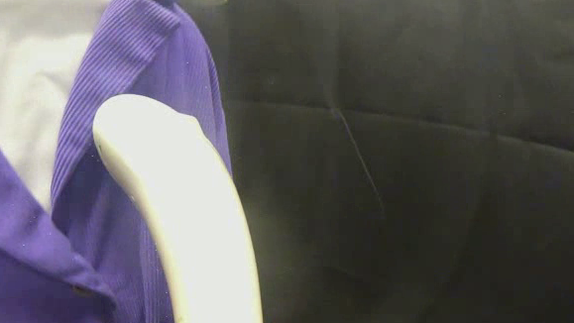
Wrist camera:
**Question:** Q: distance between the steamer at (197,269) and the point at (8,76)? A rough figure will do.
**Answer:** 204 mm

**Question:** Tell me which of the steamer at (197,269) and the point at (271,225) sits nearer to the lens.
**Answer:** The steamer at (197,269)

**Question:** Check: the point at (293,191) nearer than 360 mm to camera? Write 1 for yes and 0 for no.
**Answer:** 0

